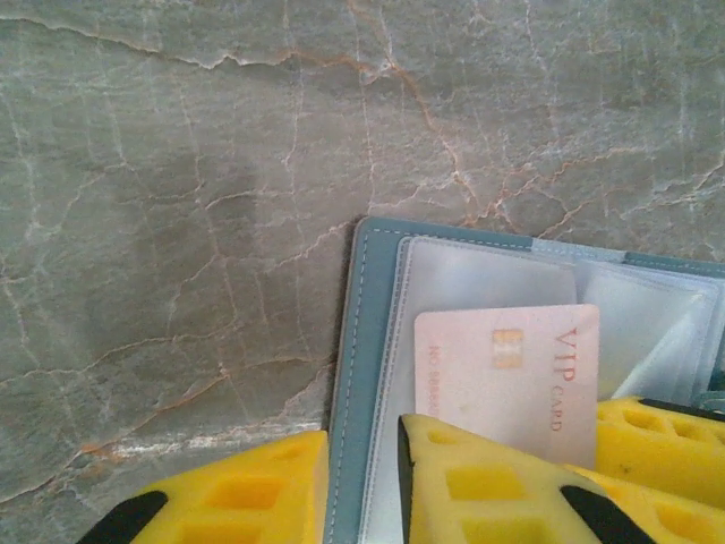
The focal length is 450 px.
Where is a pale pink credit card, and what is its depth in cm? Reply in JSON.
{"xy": [506, 374], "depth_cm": 12.4}
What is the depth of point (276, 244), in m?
0.12
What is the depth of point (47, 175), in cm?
9.8
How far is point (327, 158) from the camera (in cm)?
11.9
